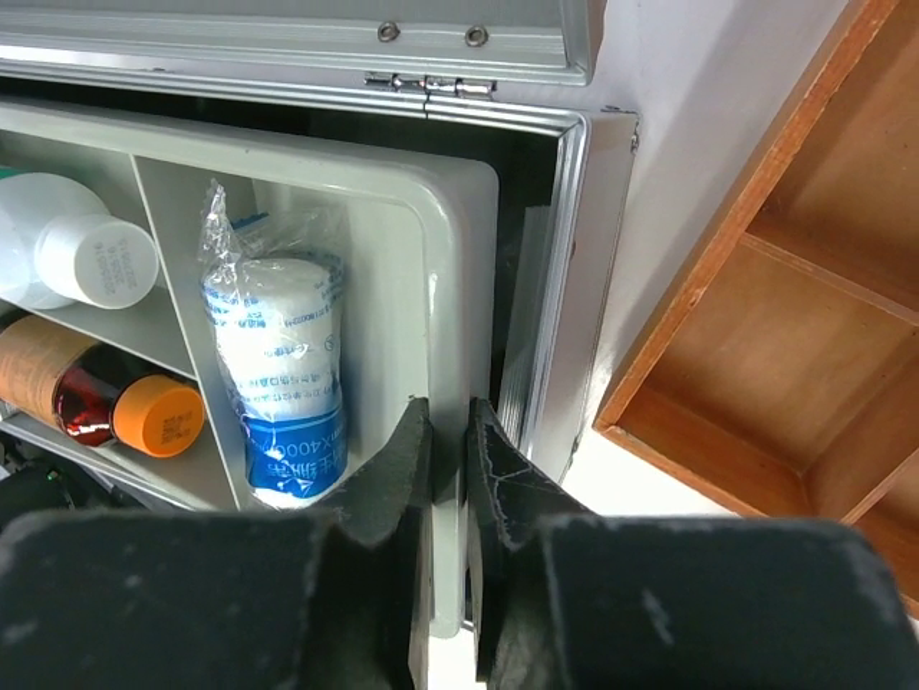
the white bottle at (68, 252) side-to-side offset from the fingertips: Left by 11.8 centimetres
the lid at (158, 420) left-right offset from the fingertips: Left by 11.0 centimetres
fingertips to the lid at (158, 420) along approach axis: 2.9 centimetres
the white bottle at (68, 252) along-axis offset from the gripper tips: 4.9 centimetres
